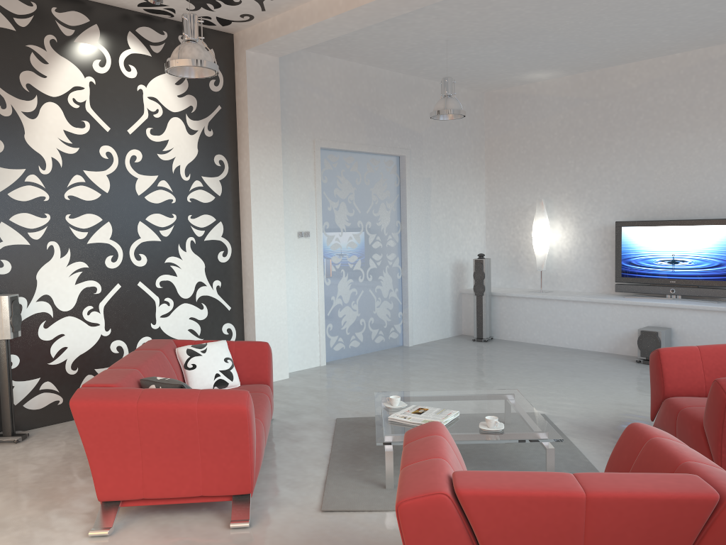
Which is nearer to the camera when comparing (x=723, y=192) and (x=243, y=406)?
(x=243, y=406)

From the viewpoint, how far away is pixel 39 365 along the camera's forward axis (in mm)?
5072

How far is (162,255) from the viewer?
228 inches

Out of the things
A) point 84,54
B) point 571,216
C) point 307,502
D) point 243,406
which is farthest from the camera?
point 571,216

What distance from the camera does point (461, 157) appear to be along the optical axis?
351 inches

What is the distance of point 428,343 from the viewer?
27.5 ft

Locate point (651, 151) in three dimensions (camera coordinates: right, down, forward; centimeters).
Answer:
(349, -146, 760)

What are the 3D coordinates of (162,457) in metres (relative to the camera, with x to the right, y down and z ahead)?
(-1.06, 0.98, 3.33)

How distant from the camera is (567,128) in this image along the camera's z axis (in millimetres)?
8347

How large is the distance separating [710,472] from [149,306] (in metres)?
4.79

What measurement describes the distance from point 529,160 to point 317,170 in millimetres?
3364

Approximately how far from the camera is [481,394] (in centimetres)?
470

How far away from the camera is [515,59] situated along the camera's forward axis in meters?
7.41

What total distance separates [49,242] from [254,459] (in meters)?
2.86

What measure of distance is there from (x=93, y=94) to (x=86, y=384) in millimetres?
2934

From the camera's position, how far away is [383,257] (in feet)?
26.2

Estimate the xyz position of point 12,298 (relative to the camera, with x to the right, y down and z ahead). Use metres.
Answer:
(-2.61, 0.19, 4.68)

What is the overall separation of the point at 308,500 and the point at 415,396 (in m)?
1.35

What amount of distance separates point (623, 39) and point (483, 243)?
3486 millimetres

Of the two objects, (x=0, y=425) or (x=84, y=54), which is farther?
(x=84, y=54)

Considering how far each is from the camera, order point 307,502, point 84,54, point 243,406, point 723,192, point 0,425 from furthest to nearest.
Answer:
point 723,192
point 84,54
point 0,425
point 307,502
point 243,406

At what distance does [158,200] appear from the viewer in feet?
18.8

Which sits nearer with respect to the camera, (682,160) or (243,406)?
(243,406)
